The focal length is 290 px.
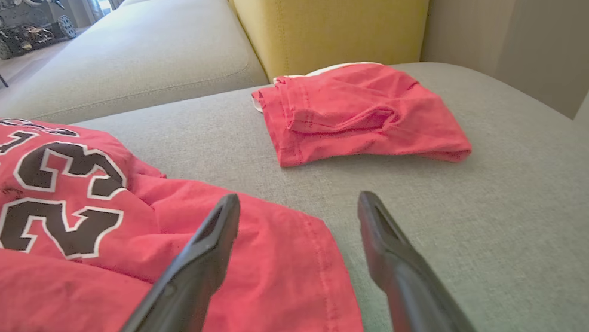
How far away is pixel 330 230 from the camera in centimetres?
20.1

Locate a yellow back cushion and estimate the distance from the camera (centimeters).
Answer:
(330, 0), 50.1 centimeters

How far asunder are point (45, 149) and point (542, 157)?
0.386 metres

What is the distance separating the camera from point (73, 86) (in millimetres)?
578

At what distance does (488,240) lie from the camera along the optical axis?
18.7cm

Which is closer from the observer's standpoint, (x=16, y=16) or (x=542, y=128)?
(x=542, y=128)

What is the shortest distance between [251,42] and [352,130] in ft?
2.273

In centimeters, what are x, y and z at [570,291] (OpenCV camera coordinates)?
(15.9, 7.2, 16.1)

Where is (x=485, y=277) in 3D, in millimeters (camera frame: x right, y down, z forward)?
(114, 66, 170)

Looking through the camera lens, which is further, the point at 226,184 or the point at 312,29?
the point at 312,29

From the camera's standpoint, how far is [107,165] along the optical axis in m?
0.208

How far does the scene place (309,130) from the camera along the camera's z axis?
24.2cm

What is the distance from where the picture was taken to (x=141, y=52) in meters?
0.677

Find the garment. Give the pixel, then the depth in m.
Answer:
(30, 287), 0.153 m

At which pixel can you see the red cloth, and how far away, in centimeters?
(359, 113), 24.7 centimeters

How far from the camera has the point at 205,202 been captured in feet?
0.602

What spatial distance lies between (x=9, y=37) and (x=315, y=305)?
141.57 inches

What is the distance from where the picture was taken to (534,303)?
0.516ft

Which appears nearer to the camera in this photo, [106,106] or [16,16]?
[106,106]

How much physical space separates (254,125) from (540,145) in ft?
0.888
